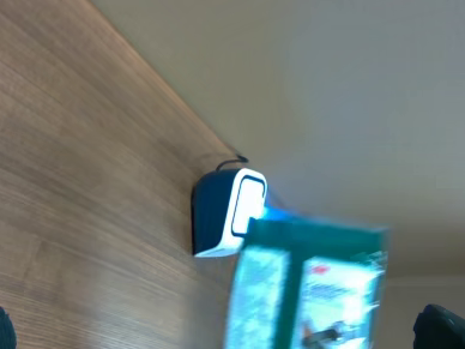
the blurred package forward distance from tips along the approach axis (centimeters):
20.3
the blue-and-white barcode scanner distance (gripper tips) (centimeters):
40.7
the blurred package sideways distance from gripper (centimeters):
8.3 right
